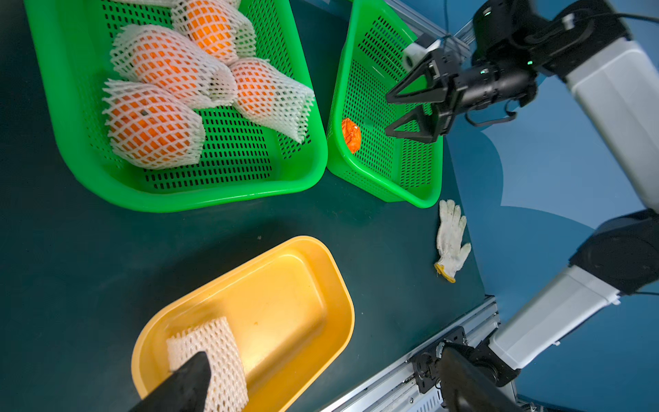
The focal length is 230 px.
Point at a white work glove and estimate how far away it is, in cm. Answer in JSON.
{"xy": [454, 255], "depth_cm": 59.4}
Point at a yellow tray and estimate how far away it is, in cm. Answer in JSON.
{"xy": [282, 298], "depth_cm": 34.8}
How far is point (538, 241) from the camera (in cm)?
58.7
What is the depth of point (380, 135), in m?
0.53
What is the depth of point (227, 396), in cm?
25.0
